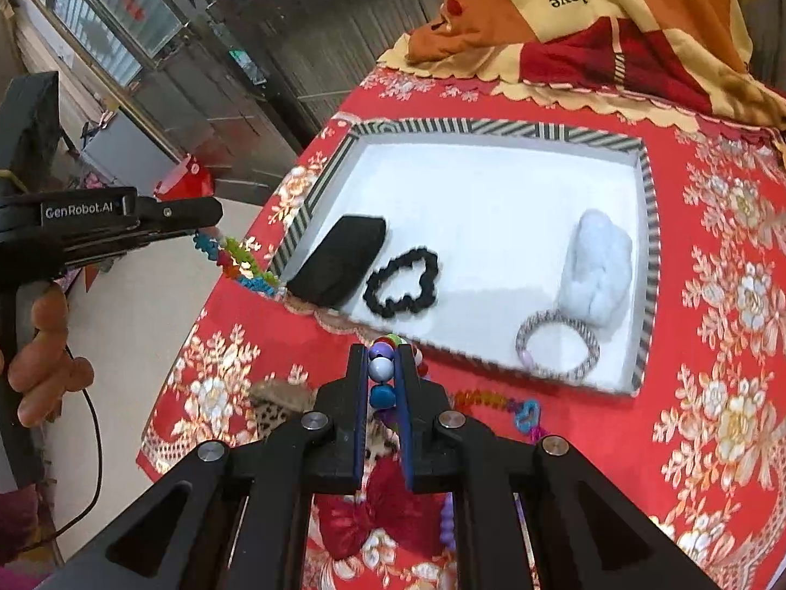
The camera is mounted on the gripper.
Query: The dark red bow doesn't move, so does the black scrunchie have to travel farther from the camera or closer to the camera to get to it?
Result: closer
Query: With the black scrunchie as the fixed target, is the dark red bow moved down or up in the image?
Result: up
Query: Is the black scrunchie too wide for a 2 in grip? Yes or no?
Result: yes
